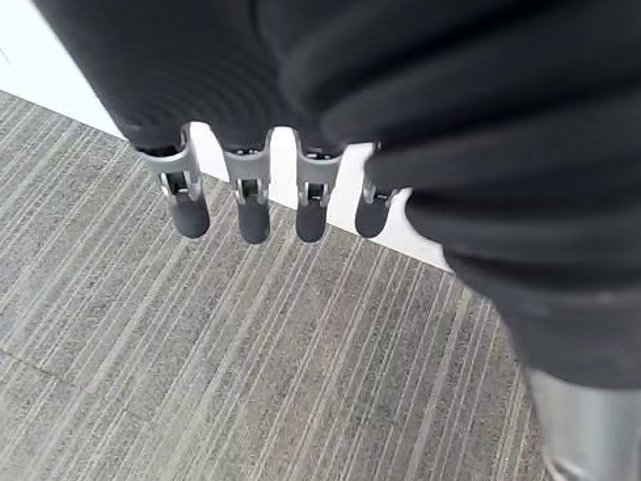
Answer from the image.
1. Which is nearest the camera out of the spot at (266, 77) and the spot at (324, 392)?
spot at (266, 77)
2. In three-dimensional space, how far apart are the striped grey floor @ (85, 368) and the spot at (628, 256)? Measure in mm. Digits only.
660
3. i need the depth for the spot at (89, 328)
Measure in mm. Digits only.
594
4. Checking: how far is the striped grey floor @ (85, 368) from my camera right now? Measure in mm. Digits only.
574
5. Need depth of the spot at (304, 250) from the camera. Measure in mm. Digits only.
640
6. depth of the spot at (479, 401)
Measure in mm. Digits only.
555
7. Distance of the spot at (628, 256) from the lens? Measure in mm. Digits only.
61
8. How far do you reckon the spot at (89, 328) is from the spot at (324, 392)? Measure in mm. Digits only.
353
